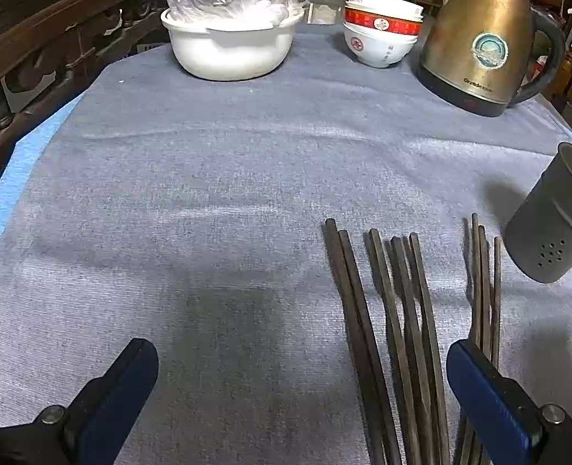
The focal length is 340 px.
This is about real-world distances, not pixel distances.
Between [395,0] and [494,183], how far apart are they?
297 millimetres

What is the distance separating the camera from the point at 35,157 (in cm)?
27.9

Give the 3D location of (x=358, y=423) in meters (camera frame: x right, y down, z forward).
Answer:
(0.040, 0.107, 0.167)

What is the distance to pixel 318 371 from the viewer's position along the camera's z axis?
18.6 cm

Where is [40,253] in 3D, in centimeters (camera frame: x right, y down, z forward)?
(-19.1, 1.4, 21.4)

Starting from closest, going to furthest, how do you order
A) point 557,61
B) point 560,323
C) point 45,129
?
point 560,323 → point 45,129 → point 557,61

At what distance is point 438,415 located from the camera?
0.551 feet

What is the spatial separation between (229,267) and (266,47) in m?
0.276

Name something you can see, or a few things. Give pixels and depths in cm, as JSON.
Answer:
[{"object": "utensil cup", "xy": [563, 218], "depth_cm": 19.2}, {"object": "gold electric kettle", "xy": [486, 40], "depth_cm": 33.5}]

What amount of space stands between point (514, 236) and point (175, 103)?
0.369 meters

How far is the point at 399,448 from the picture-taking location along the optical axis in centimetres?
15.8

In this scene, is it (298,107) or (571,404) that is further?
(298,107)

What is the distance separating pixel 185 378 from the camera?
0.577 ft

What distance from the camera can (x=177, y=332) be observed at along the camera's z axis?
0.631 feet

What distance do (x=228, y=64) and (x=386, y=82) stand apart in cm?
22.0

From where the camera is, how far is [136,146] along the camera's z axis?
30.0 centimetres

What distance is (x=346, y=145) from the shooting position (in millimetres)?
322
